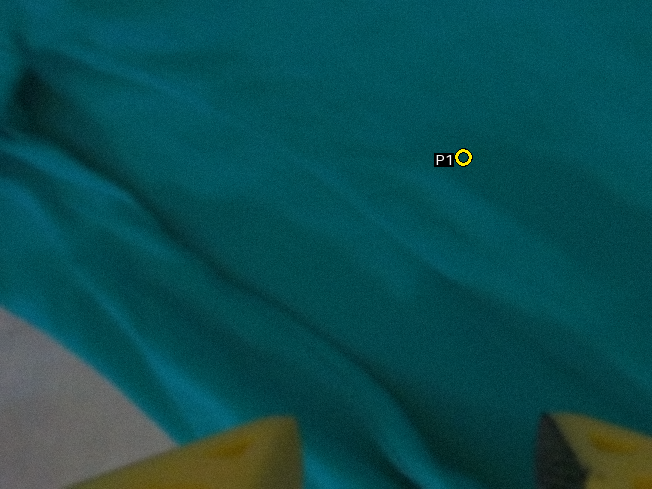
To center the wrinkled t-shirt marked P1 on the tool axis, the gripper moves 1.6 cm to the right and 0.3 cm up.
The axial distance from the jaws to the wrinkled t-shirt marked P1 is 12.0 cm.
